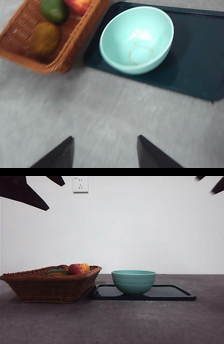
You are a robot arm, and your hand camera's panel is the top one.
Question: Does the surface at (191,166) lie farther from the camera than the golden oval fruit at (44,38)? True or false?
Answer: false

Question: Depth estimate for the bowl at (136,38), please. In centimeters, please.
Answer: 40.2

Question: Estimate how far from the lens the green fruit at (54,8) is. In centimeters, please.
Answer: 45.5

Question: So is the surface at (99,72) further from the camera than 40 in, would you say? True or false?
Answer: false

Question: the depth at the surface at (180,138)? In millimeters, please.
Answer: 313

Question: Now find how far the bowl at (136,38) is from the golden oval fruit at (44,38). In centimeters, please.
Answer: 19.3

